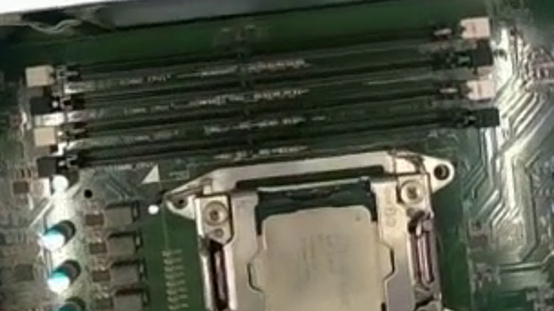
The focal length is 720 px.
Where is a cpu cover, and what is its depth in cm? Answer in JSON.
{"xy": [227, 259], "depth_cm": 25.0}
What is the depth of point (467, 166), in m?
0.256
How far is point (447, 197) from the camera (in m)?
0.256
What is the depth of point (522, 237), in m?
0.256
